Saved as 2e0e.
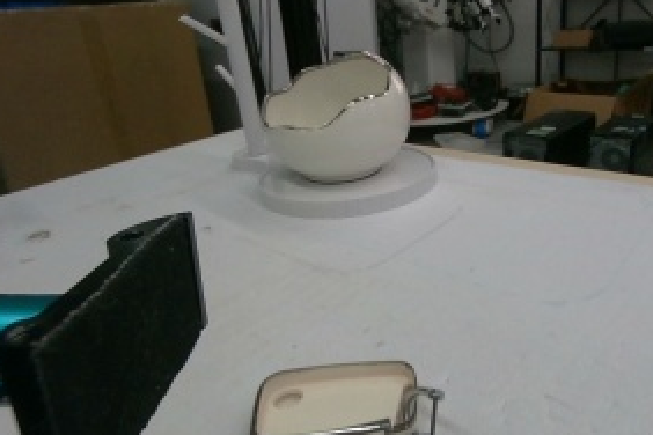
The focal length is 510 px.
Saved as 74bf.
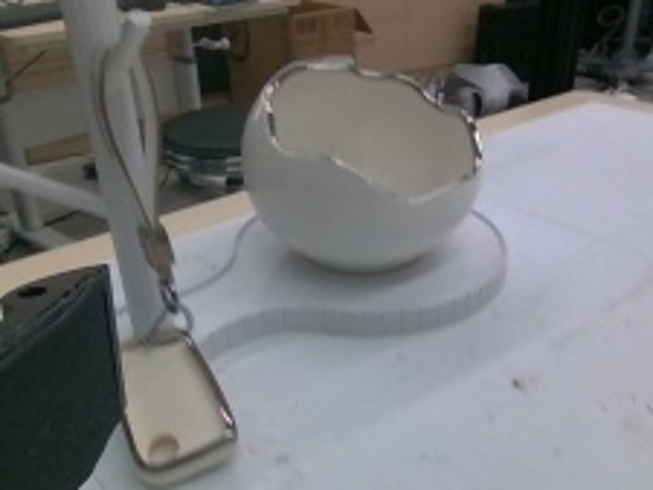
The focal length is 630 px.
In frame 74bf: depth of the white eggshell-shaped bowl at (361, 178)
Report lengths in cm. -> Its depth is about 30.1 centimeters.
